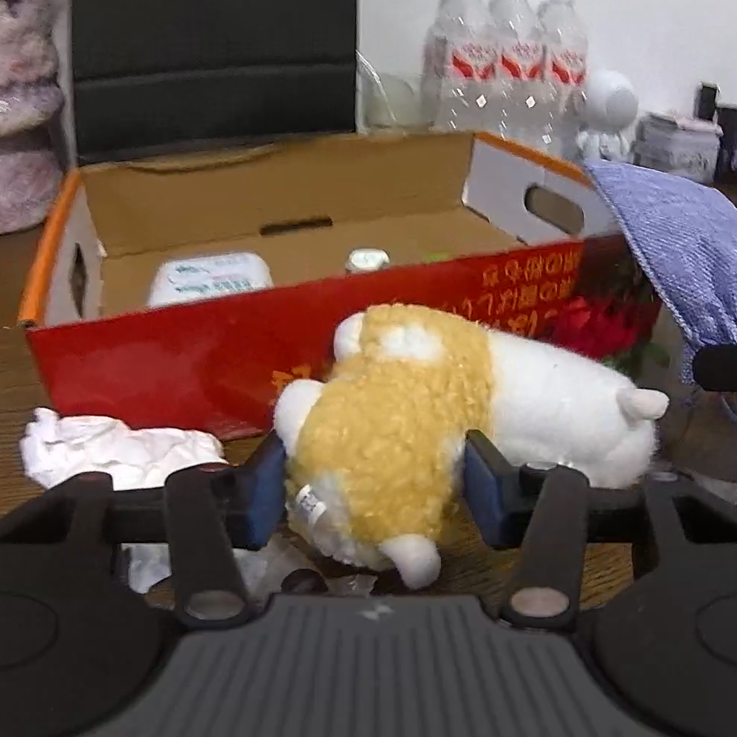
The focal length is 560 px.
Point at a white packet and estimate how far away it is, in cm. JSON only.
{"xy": [210, 280], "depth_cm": 25.6}
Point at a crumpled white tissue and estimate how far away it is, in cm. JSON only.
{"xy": [114, 455], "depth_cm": 16.8}
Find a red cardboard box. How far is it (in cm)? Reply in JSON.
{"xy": [203, 358], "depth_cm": 18.9}
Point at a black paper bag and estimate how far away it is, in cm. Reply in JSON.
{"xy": [218, 9], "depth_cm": 40.6}
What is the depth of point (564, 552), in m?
0.070
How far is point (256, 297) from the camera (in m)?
0.186
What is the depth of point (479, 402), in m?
0.163
